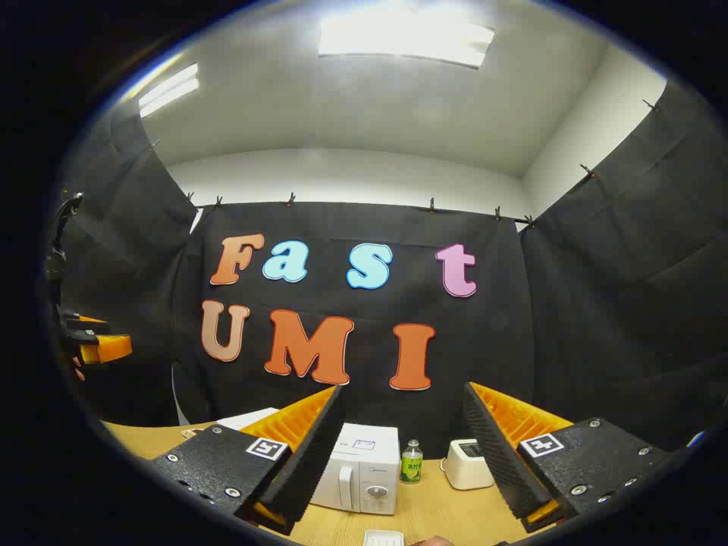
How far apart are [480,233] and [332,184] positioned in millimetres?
1416

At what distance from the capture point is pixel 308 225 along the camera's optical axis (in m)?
1.12

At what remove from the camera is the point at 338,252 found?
1.05m

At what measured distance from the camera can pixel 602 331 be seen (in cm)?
48.6

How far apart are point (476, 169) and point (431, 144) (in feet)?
1.88

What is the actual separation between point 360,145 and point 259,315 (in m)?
2.18

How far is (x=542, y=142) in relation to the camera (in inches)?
59.44

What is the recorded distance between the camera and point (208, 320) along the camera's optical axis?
90.0 cm

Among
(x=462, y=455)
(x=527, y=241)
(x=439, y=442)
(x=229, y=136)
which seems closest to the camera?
(x=462, y=455)

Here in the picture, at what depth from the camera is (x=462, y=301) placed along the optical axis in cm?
91.6

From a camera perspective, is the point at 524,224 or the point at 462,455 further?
the point at 524,224

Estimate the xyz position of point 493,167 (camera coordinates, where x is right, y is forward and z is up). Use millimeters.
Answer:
(1330, 2088, 1306)

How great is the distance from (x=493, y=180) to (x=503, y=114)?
0.83 metres

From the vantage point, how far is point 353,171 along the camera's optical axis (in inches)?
81.67

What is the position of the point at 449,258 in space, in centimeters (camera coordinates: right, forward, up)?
(37.1, 100.9, 7.1)

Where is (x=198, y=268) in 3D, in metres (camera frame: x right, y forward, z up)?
(-0.834, 0.991, 0.033)

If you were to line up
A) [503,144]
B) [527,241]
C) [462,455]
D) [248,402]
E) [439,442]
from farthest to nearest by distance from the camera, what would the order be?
[503,144] > [527,241] > [248,402] > [439,442] > [462,455]

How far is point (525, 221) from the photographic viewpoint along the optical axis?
1131 millimetres

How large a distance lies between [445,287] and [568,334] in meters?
0.56

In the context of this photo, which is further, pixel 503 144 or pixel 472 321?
pixel 503 144

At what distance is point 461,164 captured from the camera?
2.16 metres

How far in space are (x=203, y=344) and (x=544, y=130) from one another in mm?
3028

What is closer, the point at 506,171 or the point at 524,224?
the point at 524,224
